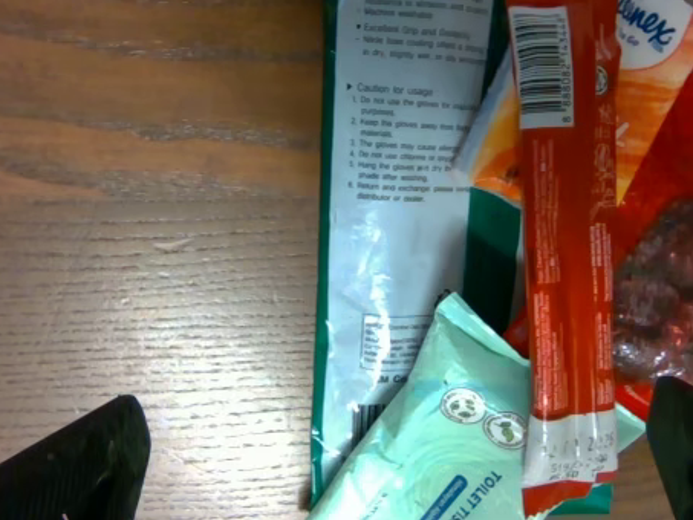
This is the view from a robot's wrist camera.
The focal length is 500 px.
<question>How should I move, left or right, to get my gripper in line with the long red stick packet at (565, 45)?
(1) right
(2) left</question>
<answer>(1)</answer>
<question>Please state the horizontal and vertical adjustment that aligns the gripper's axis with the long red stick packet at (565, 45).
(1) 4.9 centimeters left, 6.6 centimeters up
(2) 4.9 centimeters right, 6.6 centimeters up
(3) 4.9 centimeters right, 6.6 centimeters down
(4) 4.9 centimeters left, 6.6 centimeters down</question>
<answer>(2)</answer>
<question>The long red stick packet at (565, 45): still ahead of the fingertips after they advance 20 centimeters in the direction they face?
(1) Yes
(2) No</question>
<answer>(2)</answer>
